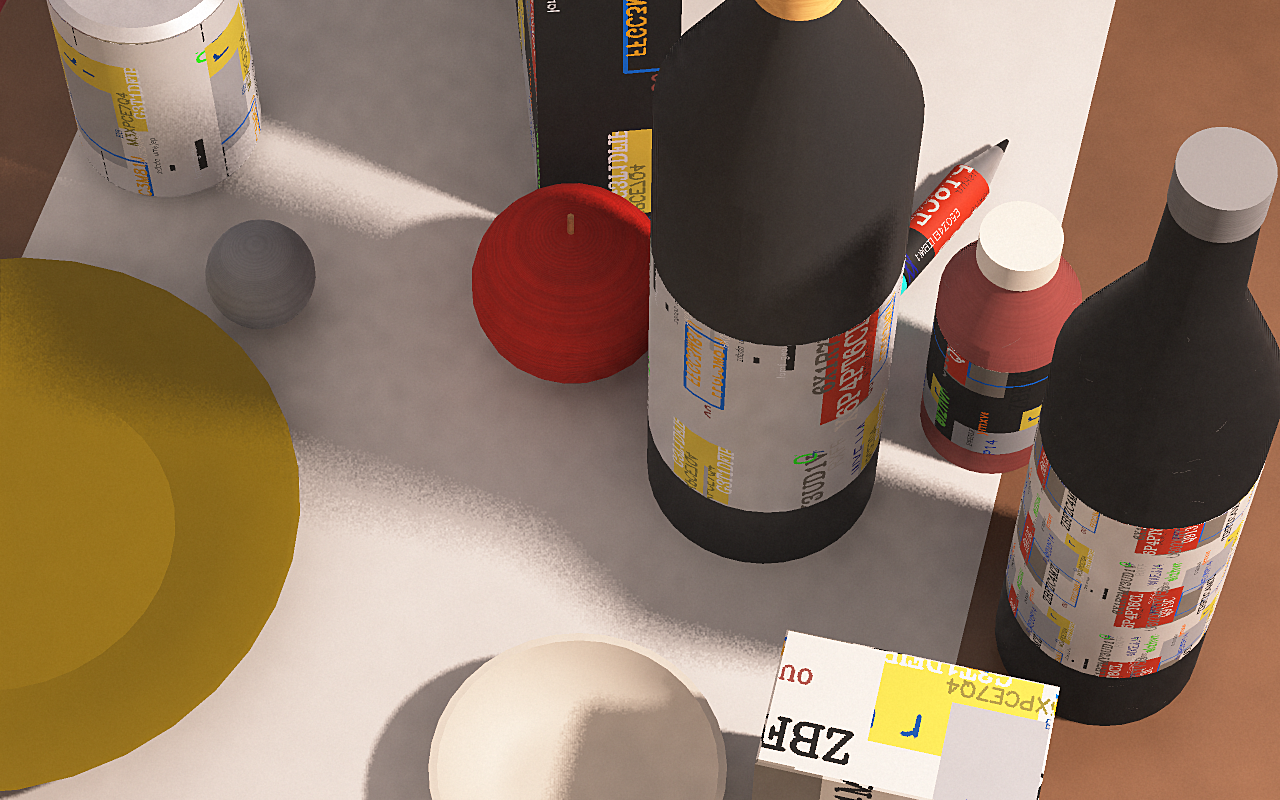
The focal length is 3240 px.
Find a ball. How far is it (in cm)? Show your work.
Location: (260, 274)
Opposite edges: (211, 249), (309, 299)
Apparent span = √((309 - 211)² + (299 - 249)²) = 110 px
Physical span ≈ 4.2 cm
Depth = focal length × physical span / apparent span = 3240 × 4.2 / 110 = 123.7 cm
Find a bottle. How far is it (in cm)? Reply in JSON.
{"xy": [997, 339], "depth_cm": 116.6}
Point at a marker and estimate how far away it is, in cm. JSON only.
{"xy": [948, 209], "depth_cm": 128.5}
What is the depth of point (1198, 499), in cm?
104.5
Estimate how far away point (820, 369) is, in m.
1.11
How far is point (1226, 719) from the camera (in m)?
1.19
